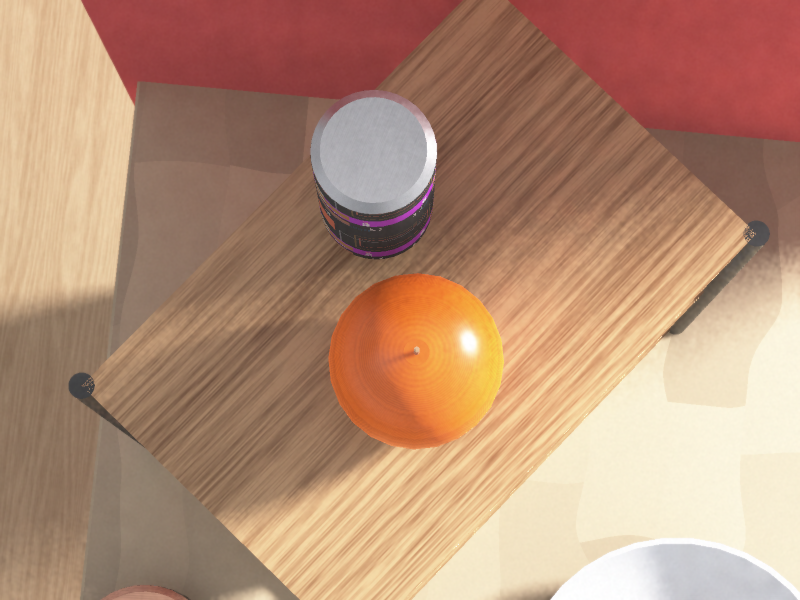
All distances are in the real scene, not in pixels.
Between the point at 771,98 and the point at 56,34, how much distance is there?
1208 mm

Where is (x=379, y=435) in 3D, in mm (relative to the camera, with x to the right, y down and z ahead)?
(-9, 61, 1100)

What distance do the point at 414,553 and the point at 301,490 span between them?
0.060 meters

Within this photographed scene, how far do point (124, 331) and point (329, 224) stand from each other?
0.411 m

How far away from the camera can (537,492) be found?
1.486m

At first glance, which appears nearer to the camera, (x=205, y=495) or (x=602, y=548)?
(x=205, y=495)

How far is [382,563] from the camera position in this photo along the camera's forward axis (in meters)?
1.138

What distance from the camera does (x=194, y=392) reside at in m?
1.148

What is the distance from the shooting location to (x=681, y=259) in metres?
1.157

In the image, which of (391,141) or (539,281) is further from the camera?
(539,281)

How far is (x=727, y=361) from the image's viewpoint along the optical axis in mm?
1497

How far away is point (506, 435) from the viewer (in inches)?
45.11

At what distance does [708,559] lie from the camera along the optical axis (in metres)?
1.448

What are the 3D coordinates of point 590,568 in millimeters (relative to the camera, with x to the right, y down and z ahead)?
(111, 157, 1435)

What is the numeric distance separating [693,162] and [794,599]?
0.275m

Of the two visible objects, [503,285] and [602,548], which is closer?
[503,285]

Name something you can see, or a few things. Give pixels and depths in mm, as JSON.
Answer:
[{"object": "can", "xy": [374, 173], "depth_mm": 1026}]

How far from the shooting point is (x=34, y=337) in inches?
95.51
